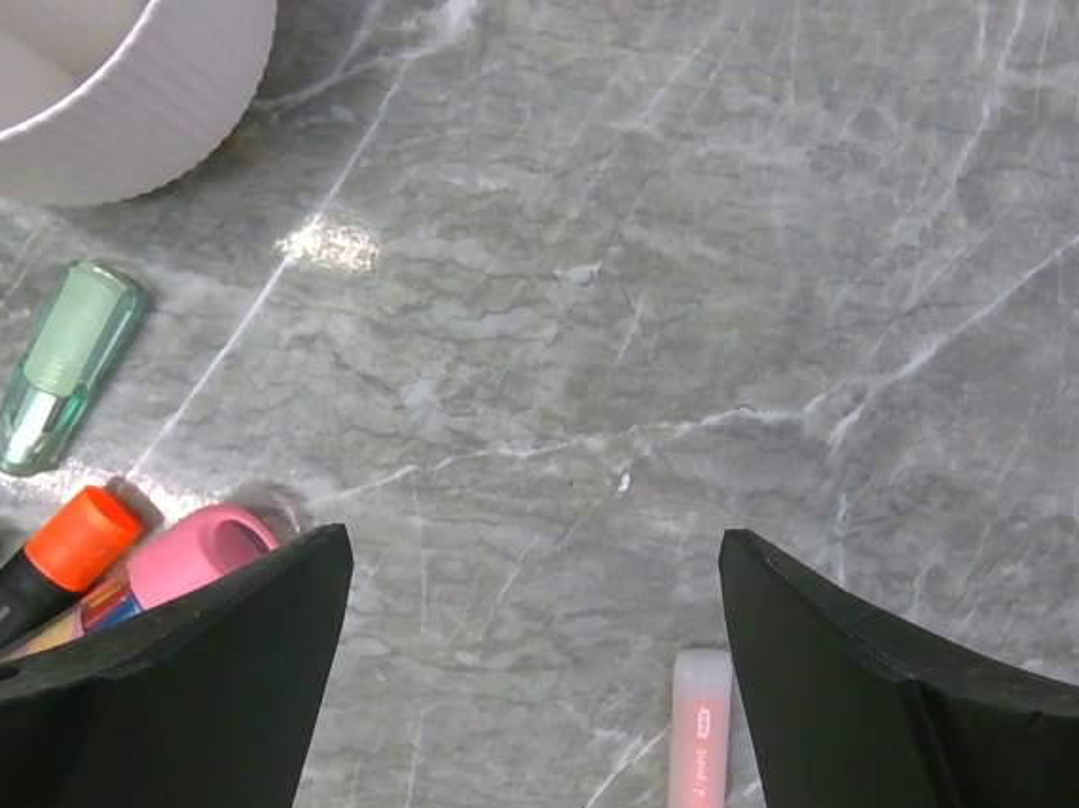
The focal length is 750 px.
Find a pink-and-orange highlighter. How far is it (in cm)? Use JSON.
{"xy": [693, 795], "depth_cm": 30.4}
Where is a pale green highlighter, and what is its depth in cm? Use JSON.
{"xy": [65, 361], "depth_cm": 26.7}
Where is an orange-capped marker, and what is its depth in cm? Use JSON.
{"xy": [42, 571], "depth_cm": 27.4}
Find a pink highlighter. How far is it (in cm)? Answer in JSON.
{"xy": [201, 556], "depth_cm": 25.3}
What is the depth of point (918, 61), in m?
0.284
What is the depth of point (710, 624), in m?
0.309
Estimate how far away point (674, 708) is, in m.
0.306
